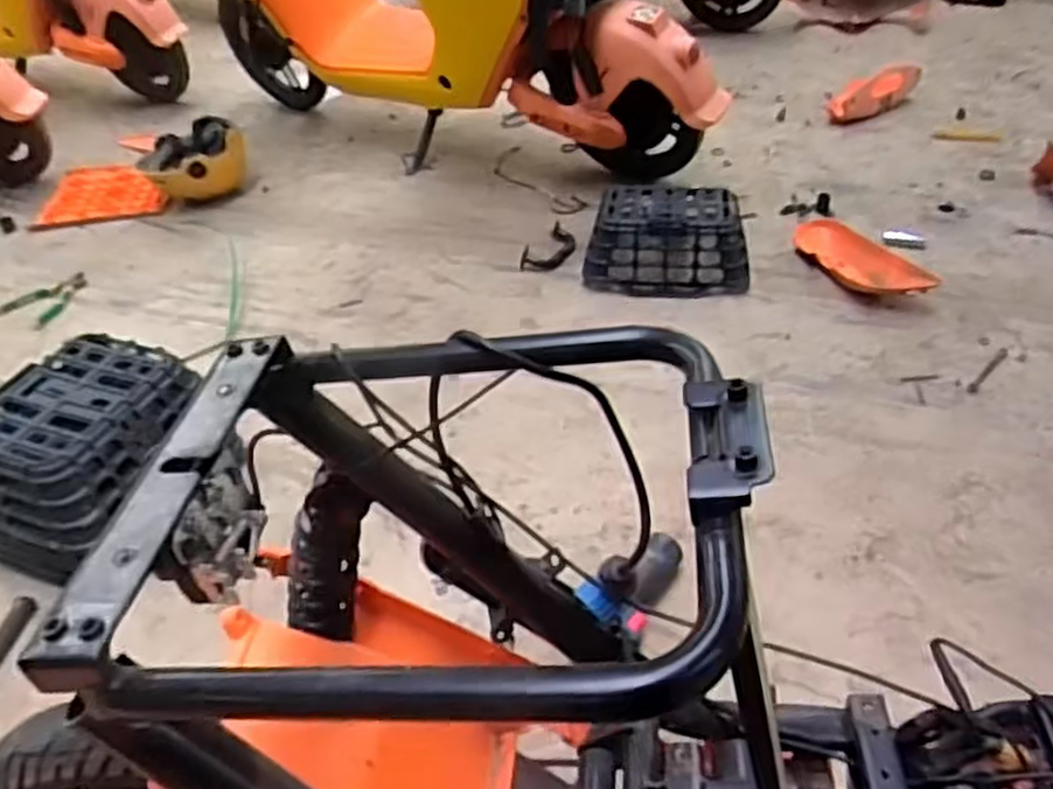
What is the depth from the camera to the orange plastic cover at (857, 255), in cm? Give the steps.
Edge pixels: (801, 222), (927, 291)
Real size across the line of sight ≈ 28.1 cm
Apparent size = √((927 - 801)² + (291 - 222)²) = 144 px
Focal length ≈ 830 px
Depth = focal length × real size / apparent size = 830 × 28.1 / 144 = 162.0 cm
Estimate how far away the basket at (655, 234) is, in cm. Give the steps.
Edge pixels: (584, 254), (748, 253)
Real size across the line of sight ≈ 32.6 cm
Apparent size = √((748 - 584)² + (254 - 253)²) = 164 px
Depth = focal length × real size / apparent size = 830 × 32.6 / 164 = 165.0 cm
